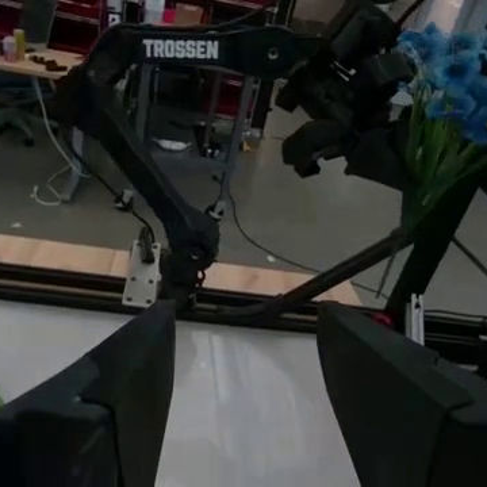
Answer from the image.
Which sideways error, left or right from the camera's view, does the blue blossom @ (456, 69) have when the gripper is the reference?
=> right
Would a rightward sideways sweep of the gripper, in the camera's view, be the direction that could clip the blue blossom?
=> yes
